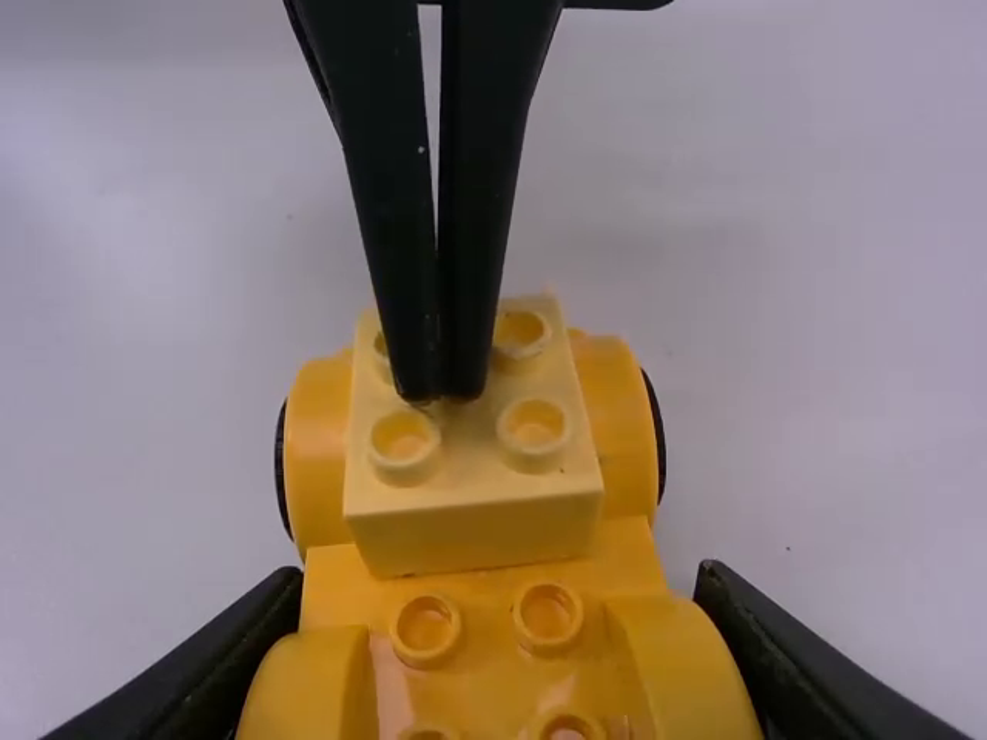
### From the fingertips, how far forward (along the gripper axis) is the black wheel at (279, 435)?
Approx. 0.7 centimetres.

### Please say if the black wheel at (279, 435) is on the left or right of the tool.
For the black wheel at (279, 435), it's left.

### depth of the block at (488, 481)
Maybe 7.1 centimetres.

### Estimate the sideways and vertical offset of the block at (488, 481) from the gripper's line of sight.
Translate 0.1 centimetres to the left and 3.1 centimetres up.

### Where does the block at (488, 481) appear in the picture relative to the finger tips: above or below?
In the picture, the block at (488, 481) is above the finger tips.

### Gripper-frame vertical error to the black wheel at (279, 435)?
Should be 2.5 centimetres up.

